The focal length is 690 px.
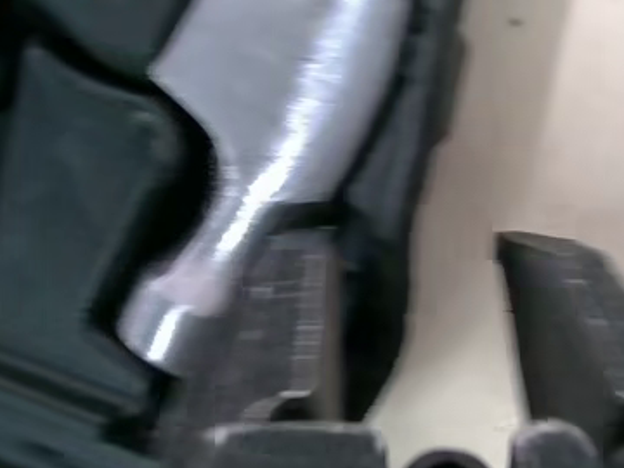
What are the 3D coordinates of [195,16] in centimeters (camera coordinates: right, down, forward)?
(-1.8, -3.5, 11.0)

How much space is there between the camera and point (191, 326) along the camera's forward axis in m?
0.11

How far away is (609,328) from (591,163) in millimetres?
47

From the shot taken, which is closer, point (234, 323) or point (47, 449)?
point (234, 323)

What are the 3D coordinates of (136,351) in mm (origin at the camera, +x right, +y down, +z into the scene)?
(-28, 18, 111)

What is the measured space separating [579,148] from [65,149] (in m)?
0.09

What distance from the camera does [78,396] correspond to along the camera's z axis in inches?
4.69

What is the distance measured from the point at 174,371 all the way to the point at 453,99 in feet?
0.21

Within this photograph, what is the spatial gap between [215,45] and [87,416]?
64 mm

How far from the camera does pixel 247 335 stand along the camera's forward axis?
0.07 metres

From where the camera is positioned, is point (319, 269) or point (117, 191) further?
point (117, 191)

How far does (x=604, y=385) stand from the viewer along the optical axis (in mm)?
66

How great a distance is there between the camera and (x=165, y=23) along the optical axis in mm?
112

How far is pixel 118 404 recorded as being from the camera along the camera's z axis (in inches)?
4.63

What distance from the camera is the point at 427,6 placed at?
0.351 feet

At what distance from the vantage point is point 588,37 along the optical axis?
0.362ft

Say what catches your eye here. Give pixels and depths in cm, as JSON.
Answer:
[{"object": "hammer", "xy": [295, 111], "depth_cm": 10.6}]
